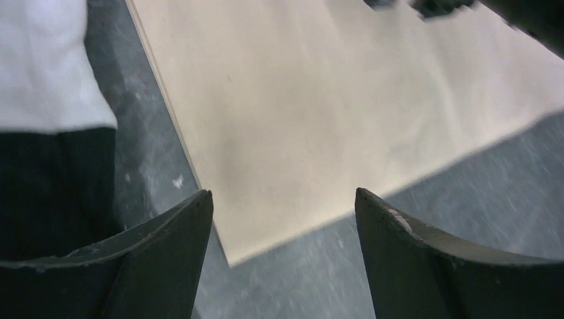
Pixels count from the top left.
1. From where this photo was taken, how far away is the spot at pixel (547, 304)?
4.3 cm.
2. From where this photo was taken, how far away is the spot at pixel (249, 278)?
29.2 cm.
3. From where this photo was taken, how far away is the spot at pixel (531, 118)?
38.1 cm.
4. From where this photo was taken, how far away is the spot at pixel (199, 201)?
12.5 cm.
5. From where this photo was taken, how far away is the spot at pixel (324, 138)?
31.4 cm.
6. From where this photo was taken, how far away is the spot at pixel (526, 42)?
38.2 cm.
